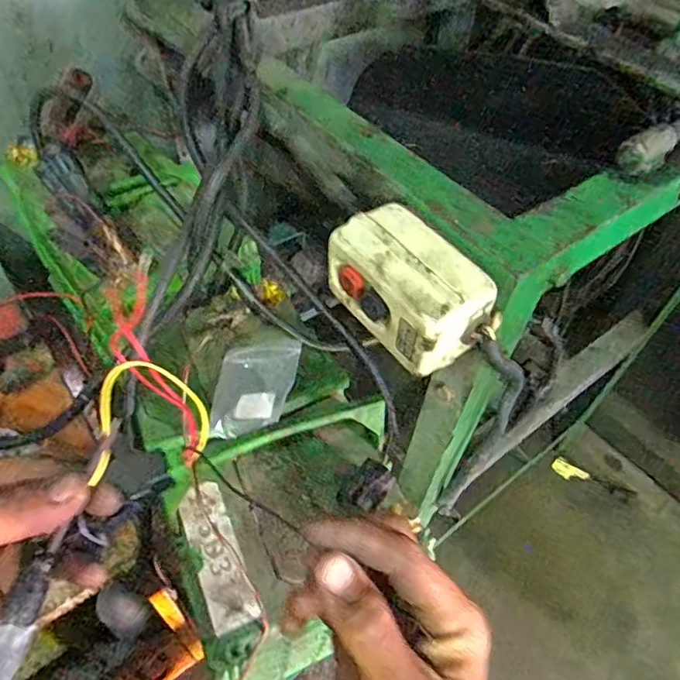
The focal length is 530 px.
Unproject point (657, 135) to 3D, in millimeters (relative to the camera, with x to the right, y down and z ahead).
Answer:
(220, -141, 370)

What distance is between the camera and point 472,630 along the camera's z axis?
24.1cm

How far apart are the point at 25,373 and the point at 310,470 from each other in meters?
0.366

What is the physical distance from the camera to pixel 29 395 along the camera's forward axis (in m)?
0.586

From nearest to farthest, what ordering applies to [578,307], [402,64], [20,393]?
[20,393] < [402,64] < [578,307]

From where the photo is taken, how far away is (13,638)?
0.261m

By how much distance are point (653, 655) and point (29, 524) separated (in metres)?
1.032

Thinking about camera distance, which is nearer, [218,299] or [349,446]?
[349,446]

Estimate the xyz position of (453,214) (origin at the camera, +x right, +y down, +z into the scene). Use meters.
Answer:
(0.072, -0.079, 0.339)

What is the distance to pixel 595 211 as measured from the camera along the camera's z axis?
34.5 centimetres

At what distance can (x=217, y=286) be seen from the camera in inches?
20.76

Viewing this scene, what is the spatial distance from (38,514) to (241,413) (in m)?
0.182

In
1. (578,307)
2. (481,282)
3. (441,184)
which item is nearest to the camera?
(481,282)

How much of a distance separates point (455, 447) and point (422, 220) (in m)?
0.231

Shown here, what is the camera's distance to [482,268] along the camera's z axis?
32.0 centimetres

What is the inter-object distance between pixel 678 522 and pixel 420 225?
1.016 meters

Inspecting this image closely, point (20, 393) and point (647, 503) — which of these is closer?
point (20, 393)

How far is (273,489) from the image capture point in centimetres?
39.3

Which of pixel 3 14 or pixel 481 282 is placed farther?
pixel 3 14

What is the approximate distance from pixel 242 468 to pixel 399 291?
0.183 metres

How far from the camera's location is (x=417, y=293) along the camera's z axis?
30.9 cm

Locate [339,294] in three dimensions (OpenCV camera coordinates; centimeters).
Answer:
(0.0, -3.1, 36.7)

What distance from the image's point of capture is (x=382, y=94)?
66.0 cm
